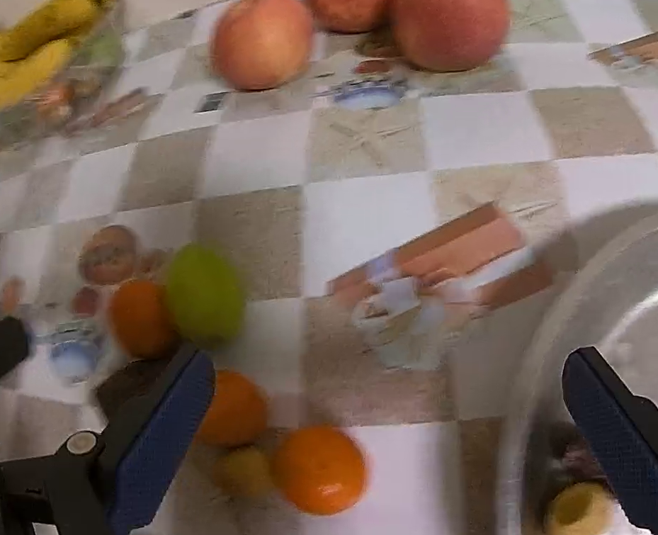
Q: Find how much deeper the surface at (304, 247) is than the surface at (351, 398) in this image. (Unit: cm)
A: 3.3
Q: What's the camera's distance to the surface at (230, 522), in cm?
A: 17.0
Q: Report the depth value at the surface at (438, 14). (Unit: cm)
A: 21.4
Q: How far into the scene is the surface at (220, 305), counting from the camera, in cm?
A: 18.6
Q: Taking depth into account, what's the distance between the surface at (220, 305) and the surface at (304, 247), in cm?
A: 5.4
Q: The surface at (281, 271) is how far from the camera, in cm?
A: 21.5
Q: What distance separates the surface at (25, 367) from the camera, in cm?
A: 23.3
